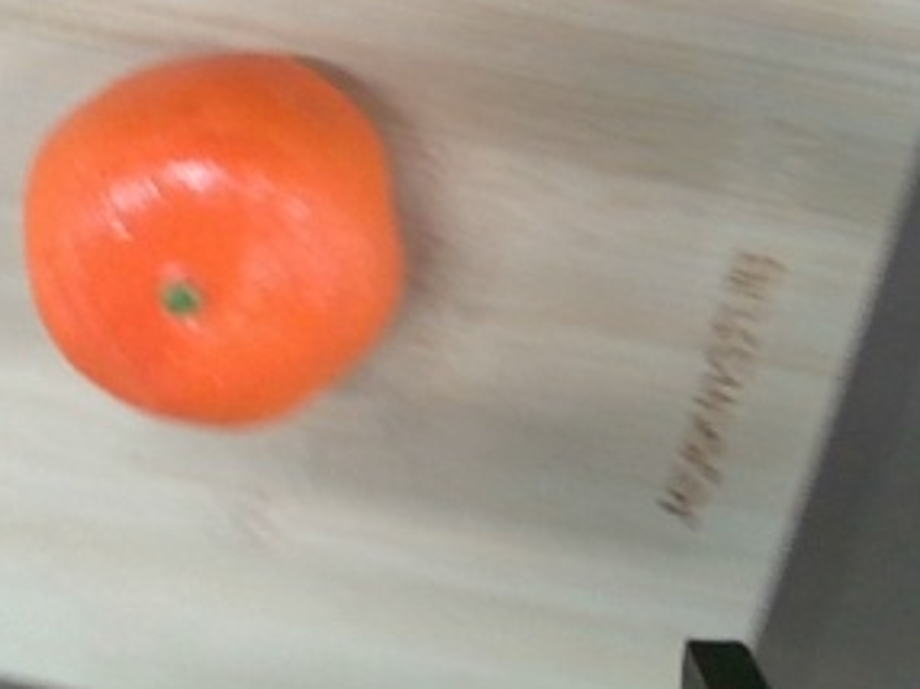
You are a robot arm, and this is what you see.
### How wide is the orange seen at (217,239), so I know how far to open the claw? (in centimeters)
~7.1 centimeters.

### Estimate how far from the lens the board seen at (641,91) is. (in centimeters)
~26.9 centimeters.

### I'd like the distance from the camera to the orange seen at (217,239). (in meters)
~0.227 meters.

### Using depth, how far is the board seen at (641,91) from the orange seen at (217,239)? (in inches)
~4.0 inches.

